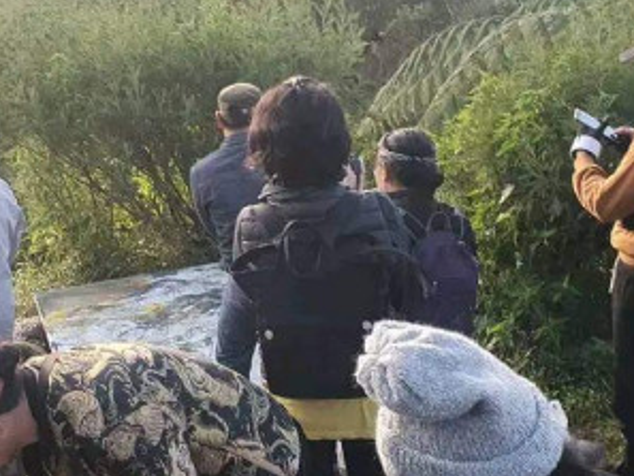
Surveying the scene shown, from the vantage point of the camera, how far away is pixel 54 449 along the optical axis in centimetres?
228

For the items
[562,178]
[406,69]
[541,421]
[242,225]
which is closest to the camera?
[541,421]

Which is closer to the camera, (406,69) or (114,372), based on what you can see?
(114,372)

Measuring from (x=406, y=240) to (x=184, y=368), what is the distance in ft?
3.25

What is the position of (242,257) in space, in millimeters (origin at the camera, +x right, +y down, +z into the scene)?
(-232, 59, 3088)

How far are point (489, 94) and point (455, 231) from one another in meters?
2.14

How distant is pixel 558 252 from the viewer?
5413mm

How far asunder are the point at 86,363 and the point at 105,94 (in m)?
4.22

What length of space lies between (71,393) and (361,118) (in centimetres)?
510

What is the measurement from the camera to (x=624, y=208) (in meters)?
3.81

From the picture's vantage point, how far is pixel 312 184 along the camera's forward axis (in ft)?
9.99

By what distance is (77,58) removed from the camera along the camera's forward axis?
6.33 metres

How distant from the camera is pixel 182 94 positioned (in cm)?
635

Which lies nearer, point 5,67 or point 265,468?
point 265,468

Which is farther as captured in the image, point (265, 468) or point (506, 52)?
point (506, 52)

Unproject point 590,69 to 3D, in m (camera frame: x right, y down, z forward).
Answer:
(1.44, -0.89, 5.39)

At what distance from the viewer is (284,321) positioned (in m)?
3.08

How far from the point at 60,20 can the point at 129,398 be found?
4802 millimetres

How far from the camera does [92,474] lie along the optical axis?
7.45 feet

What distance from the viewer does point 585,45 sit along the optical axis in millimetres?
5633

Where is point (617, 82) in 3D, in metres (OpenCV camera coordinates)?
(1.58, -0.82, 5.38)

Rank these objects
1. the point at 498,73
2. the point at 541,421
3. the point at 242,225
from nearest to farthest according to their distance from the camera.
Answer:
the point at 541,421, the point at 242,225, the point at 498,73

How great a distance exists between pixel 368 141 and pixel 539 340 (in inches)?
80.0
